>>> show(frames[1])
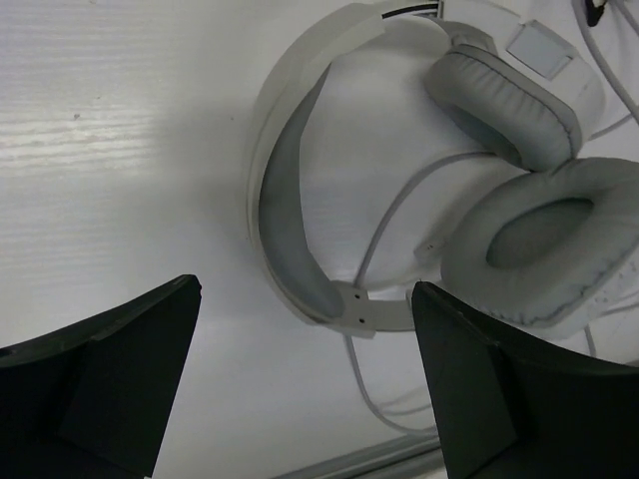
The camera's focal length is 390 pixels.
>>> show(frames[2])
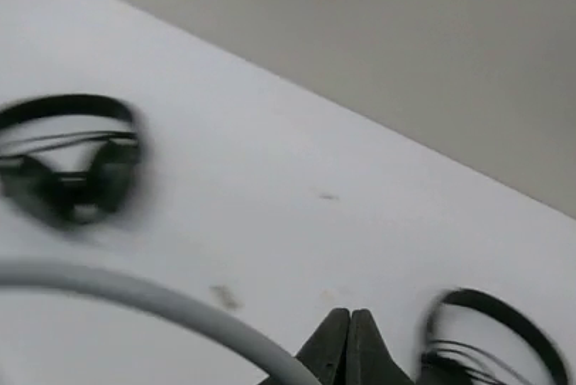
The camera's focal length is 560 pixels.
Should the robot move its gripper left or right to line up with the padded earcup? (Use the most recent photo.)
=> left
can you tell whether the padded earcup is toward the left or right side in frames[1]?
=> right
